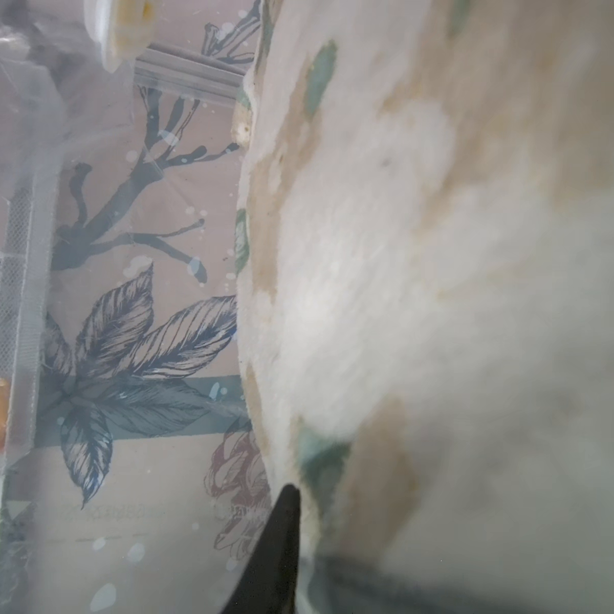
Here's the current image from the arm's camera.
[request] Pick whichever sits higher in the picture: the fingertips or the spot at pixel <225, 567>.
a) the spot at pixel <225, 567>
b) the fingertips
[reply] b
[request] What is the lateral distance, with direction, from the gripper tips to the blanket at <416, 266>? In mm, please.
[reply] Right: 15mm
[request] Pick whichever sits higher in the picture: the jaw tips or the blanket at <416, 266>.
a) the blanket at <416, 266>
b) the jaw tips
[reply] a
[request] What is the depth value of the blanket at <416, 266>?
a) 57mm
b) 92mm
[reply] a
